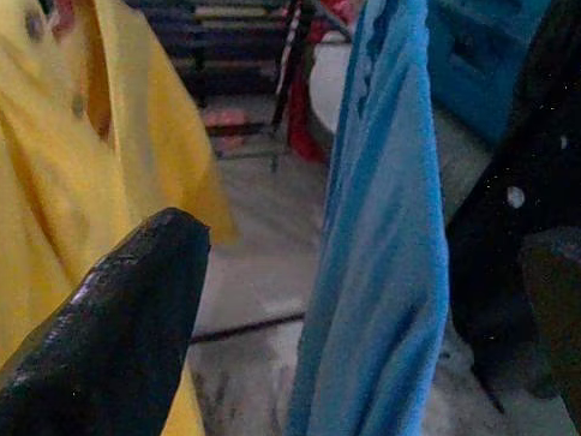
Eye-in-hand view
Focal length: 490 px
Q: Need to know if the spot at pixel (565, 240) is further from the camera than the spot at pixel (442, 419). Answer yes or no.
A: no
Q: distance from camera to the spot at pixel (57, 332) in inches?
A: 2.5 inches
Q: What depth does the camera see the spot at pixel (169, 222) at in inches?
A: 3.6 inches
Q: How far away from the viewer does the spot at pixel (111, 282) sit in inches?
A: 2.8 inches
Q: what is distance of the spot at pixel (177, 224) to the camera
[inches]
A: 3.6 inches
